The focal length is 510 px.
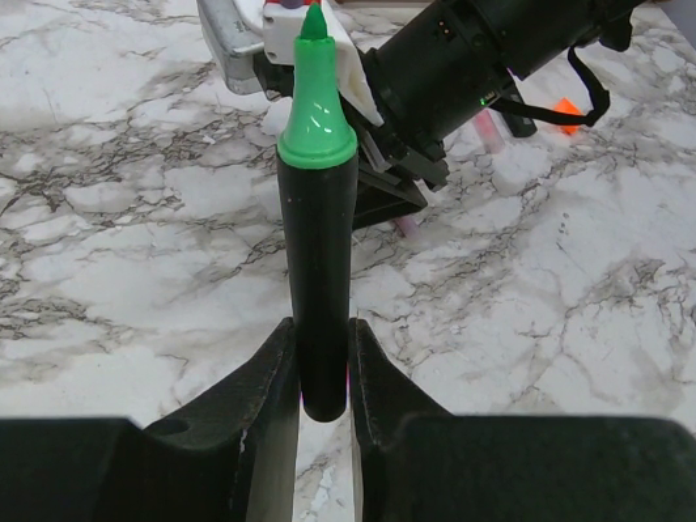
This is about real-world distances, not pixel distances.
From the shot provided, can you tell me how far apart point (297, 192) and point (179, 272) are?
9.10 inches

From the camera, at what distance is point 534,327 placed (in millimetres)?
374

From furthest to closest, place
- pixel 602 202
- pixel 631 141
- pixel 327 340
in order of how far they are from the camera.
1. pixel 631 141
2. pixel 602 202
3. pixel 327 340

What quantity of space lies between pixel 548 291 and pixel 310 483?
0.759 ft

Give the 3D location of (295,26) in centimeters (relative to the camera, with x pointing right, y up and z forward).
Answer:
(-1.9, 8.2, 18.0)

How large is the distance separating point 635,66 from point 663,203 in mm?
200

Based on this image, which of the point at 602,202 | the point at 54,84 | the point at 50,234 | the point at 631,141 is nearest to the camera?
the point at 50,234

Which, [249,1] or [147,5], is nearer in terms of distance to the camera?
[249,1]

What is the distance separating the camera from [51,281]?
28.6 cm

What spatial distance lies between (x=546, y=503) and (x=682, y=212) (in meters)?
0.557

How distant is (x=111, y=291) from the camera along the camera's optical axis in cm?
29.4

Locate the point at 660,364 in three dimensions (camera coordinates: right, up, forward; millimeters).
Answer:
(243, -80, 394)

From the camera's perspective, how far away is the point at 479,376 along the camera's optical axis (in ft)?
1.119

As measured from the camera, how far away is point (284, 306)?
0.322 meters

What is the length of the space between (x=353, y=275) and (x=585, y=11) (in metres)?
0.200

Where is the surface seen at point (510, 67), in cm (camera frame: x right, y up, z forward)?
(7.6, 9.0, 23.8)

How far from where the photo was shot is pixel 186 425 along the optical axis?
2.94 inches

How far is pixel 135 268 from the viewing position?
11.97 inches

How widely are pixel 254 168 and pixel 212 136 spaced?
0.124 feet

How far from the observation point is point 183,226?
0.326 m

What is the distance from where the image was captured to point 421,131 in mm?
256

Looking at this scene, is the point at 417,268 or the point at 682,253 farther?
the point at 682,253
